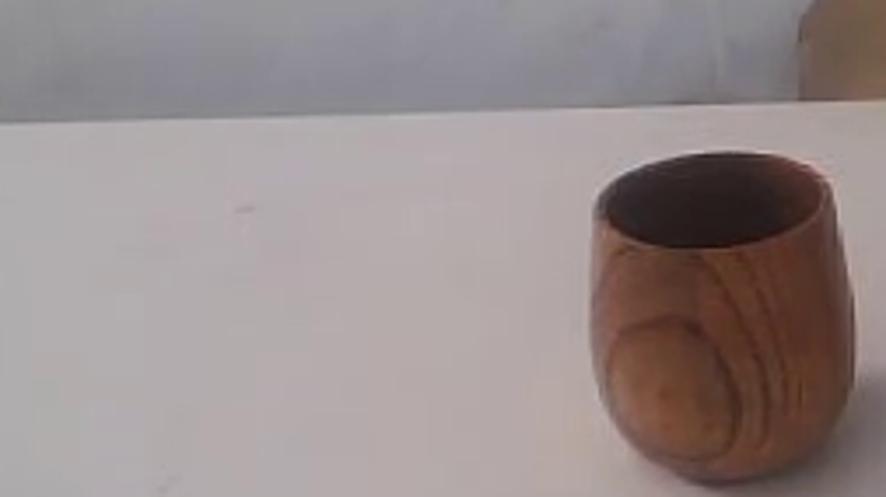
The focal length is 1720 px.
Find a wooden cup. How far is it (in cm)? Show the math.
Location: (726, 316)
Edges: (590, 320), (852, 320)
Size in the image = 852 - 590 = 262 px
True size ≈ 6.9 cm
Distance = focal length * true size / size in the image = 1720 * 6.9 / 262 = 45.3 cm
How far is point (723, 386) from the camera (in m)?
0.44
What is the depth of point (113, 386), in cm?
54.3
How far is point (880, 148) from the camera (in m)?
0.68
